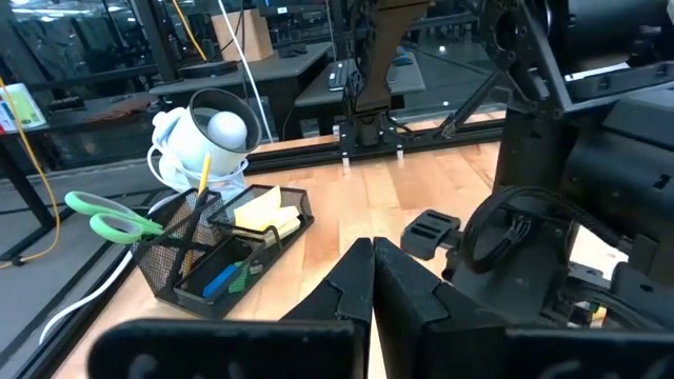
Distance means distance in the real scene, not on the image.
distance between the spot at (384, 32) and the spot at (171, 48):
84.8 centimeters
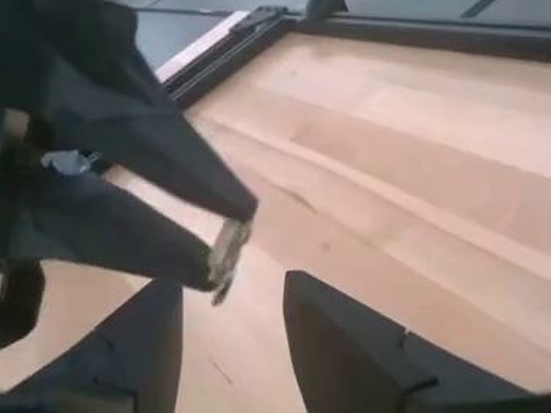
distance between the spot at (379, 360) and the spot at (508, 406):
2.5 centimeters
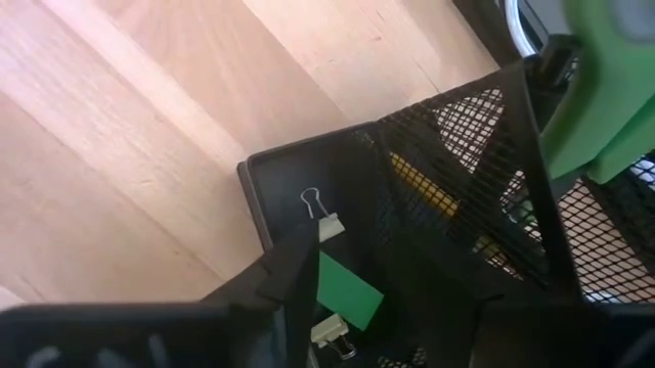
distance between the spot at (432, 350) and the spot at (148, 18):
15.5 centimeters
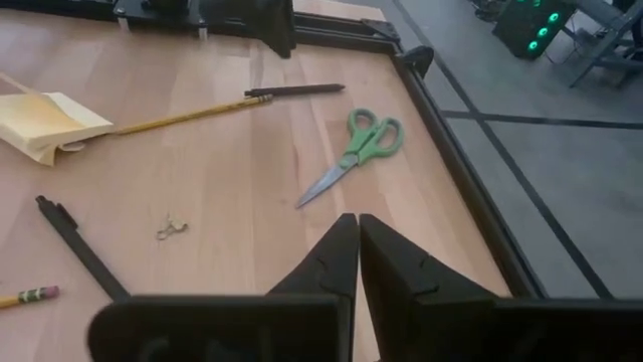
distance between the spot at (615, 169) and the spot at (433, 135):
221.7 centimeters
